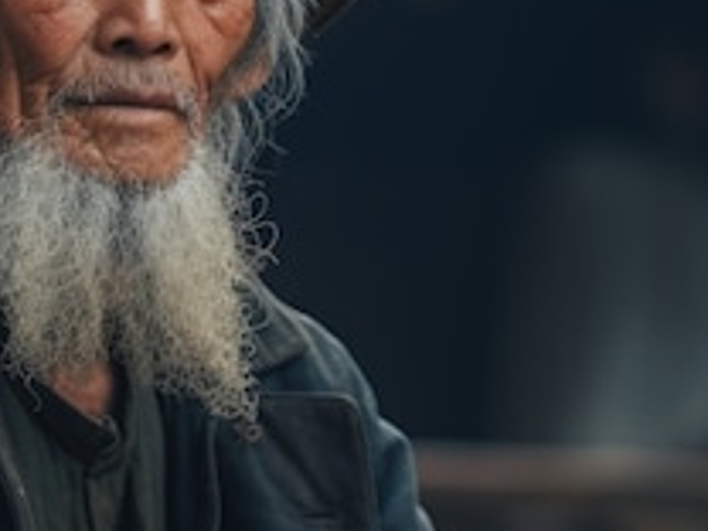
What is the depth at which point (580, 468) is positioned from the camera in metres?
6.87

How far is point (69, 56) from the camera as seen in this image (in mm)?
2735

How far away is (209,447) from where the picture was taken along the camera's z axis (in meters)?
2.81

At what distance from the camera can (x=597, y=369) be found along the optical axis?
873 centimetres

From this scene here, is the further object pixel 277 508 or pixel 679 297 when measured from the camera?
pixel 679 297

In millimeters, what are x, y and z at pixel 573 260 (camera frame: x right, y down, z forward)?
(639, -15, 8715)

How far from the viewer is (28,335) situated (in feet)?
8.79

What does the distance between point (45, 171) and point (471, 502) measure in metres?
4.22

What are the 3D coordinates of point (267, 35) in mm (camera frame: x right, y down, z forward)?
(-86, -227, 2968)

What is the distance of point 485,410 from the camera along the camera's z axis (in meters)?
9.21

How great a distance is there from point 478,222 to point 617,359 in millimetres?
717

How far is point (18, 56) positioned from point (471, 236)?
6.43 meters

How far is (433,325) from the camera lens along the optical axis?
912 centimetres

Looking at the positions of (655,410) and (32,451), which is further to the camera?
(655,410)

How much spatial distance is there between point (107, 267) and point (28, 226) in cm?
9

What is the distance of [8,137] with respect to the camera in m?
2.76

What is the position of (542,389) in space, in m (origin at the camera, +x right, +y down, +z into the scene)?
(0.56, 0.37, 8.86)

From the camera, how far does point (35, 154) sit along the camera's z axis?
107 inches

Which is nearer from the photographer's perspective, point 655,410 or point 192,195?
point 192,195

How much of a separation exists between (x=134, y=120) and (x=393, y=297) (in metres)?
6.25

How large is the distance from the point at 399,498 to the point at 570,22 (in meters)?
5.58
